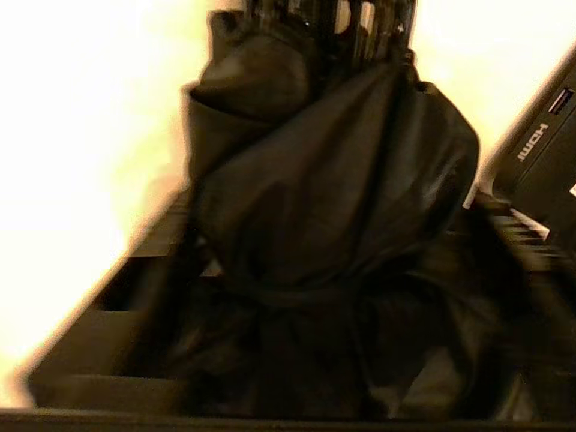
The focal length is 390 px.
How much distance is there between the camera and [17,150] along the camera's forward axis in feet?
0.680

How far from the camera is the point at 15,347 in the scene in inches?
11.78

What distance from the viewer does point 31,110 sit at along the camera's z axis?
19.5 centimetres

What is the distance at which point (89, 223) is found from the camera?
23.5 centimetres

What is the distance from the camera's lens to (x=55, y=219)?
0.236 m

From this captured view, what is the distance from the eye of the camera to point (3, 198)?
0.225 meters

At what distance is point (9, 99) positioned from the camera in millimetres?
191

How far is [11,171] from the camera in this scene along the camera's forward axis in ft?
0.704
